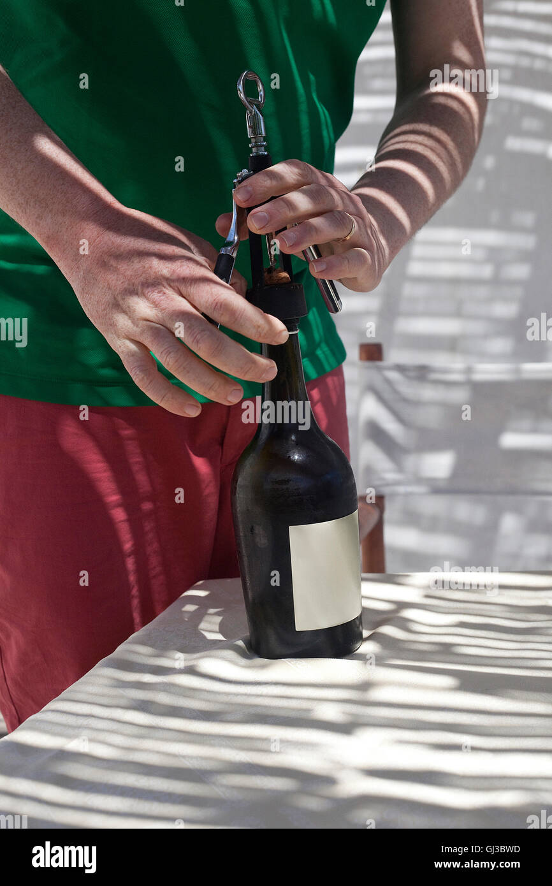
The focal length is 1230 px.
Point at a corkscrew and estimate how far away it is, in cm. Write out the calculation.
Position in the image: (270, 276)
Edge pixels: (238, 78), (283, 319)
Size in the image = √((283 − 238)² + (319 − 78)²) = 245 px
Physical size ≈ 18.8 cm
Distance from the camera = focal length × physical size / size in the image = 1230 × 18.8 / 245 = 94.4 cm
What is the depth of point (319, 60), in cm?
121.1
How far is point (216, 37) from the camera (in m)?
1.114
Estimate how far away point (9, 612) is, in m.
1.189
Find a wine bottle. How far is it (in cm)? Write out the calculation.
Position in the image: (295, 524)
Edge pixels: (276, 300), (308, 656)
Size in the image = √((308 − 276)² + (656 − 300)²) = 357 px
Physical size ≈ 27.5 cm
Distance from the camera = focal length × physical size / size in the image = 1230 × 27.5 / 357 = 94.7 cm
